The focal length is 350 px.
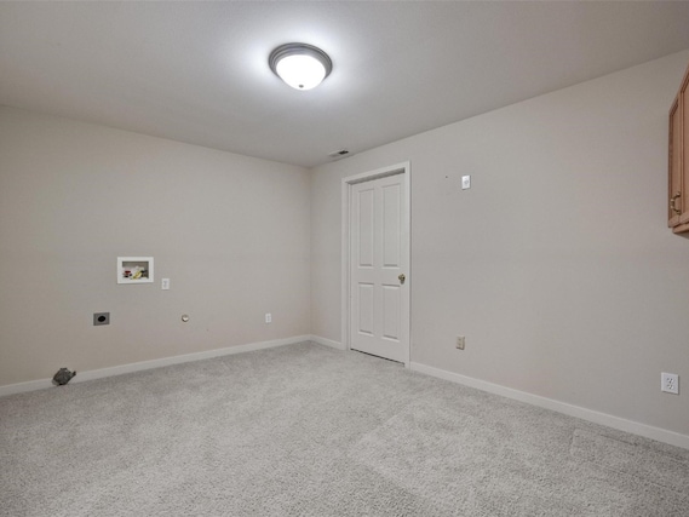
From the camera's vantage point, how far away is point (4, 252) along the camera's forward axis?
2.85m

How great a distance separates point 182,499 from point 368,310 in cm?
283

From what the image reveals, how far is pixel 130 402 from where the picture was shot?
2724mm

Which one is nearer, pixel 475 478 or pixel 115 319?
pixel 475 478

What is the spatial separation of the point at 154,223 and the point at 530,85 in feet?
11.8

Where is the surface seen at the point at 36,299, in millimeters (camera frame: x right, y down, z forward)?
(-2643, 354, 2997)

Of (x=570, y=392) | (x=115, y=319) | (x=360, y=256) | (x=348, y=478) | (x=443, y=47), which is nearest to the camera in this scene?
(x=348, y=478)

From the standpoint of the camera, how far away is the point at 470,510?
1580 mm

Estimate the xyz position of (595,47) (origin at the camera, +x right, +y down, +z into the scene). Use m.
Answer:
(1.48, -1.24, 2.11)

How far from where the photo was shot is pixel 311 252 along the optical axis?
491 centimetres

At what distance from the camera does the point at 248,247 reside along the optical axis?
14.3 ft

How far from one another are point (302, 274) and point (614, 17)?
386 cm

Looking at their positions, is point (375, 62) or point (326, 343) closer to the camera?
point (375, 62)

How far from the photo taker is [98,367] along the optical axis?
10.8ft

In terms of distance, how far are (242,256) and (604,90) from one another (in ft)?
12.2

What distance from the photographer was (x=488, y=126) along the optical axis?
3043 mm

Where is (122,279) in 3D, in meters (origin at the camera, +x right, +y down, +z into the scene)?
(-2.17, 0.20, 3.43)

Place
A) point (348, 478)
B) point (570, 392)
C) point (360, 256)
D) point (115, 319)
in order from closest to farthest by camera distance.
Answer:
1. point (348, 478)
2. point (570, 392)
3. point (115, 319)
4. point (360, 256)

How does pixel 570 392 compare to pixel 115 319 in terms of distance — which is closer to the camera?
pixel 570 392

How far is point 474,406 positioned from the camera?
2719mm

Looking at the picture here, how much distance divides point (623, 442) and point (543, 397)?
0.56m

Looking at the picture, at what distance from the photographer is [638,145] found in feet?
7.55

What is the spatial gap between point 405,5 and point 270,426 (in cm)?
257
